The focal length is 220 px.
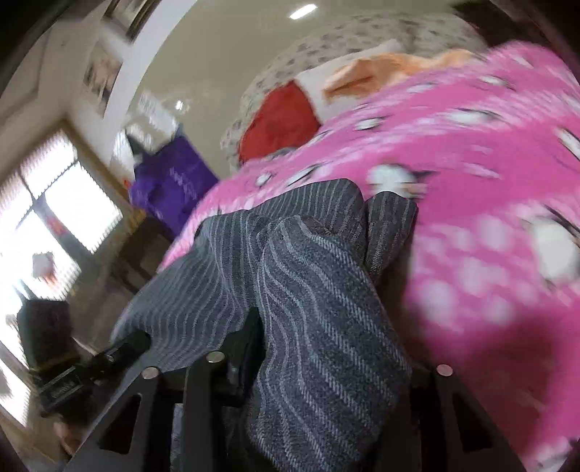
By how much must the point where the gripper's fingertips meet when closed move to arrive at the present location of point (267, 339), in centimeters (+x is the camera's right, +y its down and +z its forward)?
(-1.2, 0.0, -3.4)

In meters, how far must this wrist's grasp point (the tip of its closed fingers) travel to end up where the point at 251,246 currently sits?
0.053

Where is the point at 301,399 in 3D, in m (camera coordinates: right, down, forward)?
(0.003, 0.046, 0.062)

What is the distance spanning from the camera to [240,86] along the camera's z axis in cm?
97.5

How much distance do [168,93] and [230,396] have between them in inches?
70.56

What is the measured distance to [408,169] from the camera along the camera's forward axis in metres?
0.140

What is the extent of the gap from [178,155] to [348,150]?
66.5cm

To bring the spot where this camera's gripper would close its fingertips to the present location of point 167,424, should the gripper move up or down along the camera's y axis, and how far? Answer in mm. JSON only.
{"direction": "down", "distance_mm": 23}

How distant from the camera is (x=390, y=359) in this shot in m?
0.064

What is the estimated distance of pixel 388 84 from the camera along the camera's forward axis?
417 millimetres

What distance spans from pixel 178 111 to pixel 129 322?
5.441 feet

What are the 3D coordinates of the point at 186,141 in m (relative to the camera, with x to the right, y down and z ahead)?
(-0.367, -0.401, 0.643)

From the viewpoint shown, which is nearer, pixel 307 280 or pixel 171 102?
pixel 307 280

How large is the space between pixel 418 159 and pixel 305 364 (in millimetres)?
155

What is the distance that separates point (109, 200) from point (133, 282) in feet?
3.439

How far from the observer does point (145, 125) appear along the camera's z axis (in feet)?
4.449

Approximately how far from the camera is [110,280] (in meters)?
1.840

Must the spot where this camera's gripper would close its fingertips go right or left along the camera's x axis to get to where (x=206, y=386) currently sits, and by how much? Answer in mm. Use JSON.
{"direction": "left", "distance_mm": 30}

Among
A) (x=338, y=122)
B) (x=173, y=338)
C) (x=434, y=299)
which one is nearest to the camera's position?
(x=434, y=299)

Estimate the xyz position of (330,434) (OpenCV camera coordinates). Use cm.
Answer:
(1.1, 5.1, 4.9)

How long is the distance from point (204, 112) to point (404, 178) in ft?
4.931

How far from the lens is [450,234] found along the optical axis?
0.107 m

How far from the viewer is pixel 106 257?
1.832 meters

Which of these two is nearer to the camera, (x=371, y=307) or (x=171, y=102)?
(x=371, y=307)

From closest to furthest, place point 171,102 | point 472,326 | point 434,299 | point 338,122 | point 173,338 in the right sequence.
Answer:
point 472,326
point 434,299
point 173,338
point 338,122
point 171,102

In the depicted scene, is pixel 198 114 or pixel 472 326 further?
pixel 198 114

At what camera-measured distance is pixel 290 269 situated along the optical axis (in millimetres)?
101
